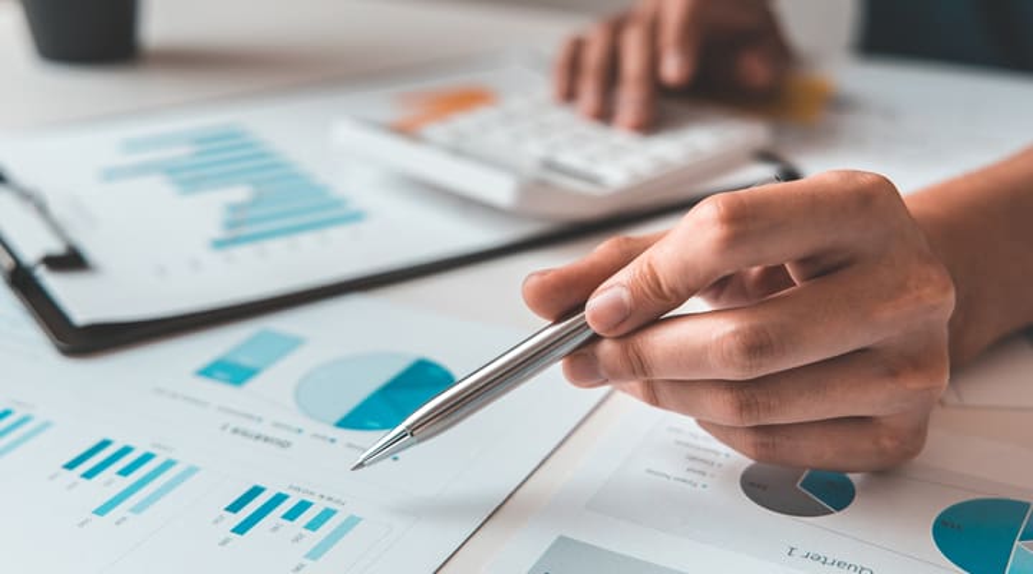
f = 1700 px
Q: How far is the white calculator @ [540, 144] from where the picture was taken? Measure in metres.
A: Somewhere near 0.726 m.
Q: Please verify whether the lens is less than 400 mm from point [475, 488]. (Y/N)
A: N.
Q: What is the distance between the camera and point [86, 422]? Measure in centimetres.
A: Roughly 52.8 cm.
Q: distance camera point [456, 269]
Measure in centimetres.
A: 64.4 cm or so.
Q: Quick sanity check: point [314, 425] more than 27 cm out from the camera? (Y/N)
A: Y.
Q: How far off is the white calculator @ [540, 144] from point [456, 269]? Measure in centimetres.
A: Best guess: 10.3 cm.
